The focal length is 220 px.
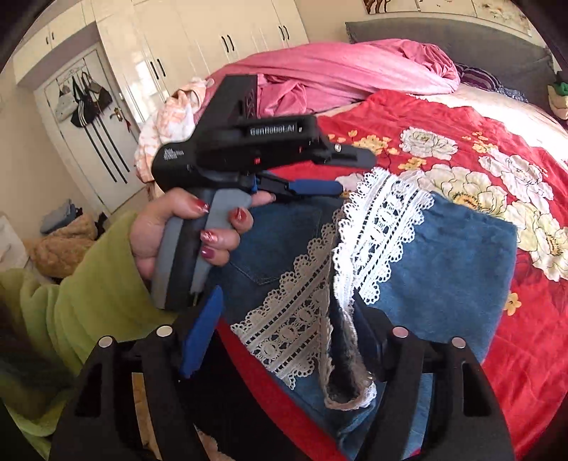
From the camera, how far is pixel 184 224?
160mm

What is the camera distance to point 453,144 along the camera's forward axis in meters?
0.262

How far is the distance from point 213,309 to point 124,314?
0.118m

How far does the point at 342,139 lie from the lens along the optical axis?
367 mm

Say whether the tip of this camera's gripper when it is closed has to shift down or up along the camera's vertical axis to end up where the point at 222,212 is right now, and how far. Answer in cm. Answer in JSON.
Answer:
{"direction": "up", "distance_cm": 5.2}

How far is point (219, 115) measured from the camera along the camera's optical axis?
0.147 m

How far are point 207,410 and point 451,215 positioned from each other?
0.977 ft

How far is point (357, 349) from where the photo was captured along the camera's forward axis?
87mm

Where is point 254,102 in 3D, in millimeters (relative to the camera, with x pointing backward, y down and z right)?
(-188, -130, -28)

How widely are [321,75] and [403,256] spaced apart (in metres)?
0.690

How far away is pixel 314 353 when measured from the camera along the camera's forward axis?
0.139 meters

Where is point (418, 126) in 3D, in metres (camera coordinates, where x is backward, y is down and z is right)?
(-0.367, -0.236, 0.299)

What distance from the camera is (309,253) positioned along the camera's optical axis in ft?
0.633

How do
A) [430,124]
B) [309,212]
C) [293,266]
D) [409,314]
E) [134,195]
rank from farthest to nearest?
[134,195] > [430,124] > [309,212] > [293,266] > [409,314]

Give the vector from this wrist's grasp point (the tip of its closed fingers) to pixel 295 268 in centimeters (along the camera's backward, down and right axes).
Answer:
(-6.0, -0.5, 1.1)

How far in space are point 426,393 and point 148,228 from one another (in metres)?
0.235

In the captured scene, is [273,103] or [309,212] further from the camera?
[273,103]

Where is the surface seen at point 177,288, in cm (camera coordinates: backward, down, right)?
(-15.4, 4.4, -8.3)

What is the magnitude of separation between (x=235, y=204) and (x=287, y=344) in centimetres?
11.5

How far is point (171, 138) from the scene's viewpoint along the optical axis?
56.9cm

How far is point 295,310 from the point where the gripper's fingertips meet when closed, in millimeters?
43

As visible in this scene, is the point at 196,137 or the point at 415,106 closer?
the point at 196,137

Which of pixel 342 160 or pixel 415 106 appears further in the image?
pixel 415 106

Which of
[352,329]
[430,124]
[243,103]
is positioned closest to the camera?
[352,329]

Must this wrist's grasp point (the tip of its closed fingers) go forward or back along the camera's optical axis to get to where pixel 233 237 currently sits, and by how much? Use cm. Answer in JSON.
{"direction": "forward", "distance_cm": 3.7}

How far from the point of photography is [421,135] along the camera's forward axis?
30.3cm

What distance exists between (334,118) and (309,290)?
1.287 feet
